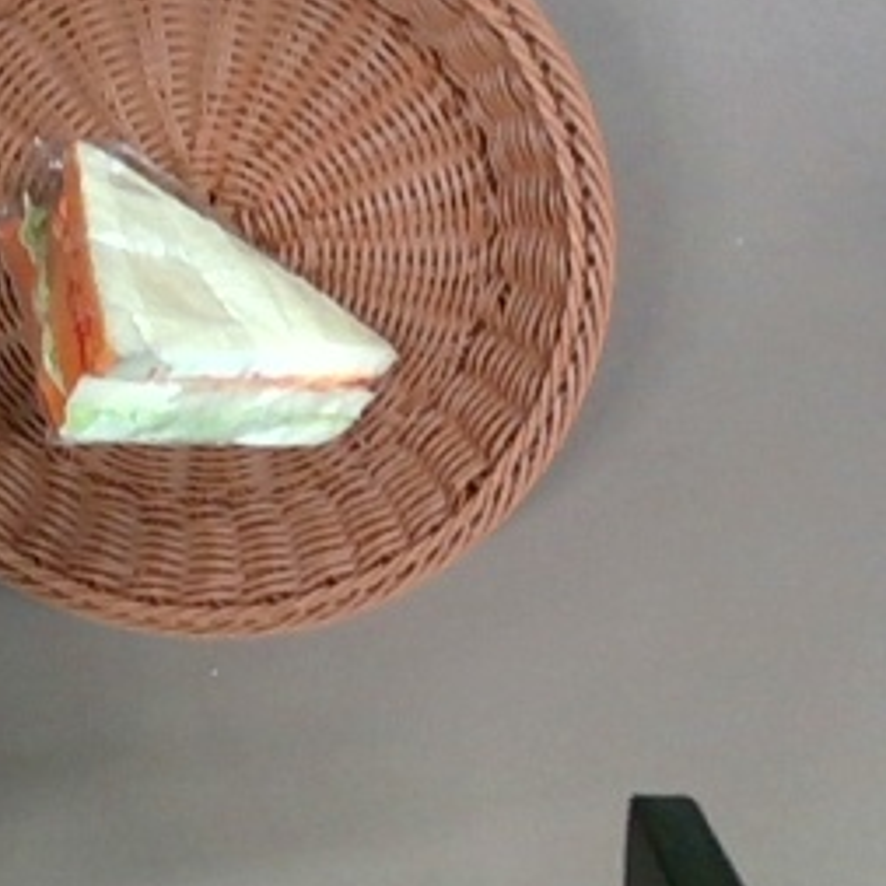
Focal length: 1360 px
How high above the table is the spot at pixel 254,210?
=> 15 mm
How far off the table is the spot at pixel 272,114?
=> 15 mm
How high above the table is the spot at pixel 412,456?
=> 23 mm
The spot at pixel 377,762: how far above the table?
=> 0 mm
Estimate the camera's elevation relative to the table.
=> 520 mm
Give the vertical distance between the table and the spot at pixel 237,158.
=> 16 mm
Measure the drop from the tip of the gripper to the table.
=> 383 mm
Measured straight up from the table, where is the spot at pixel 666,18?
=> 0 mm
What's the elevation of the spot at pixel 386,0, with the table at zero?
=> 20 mm
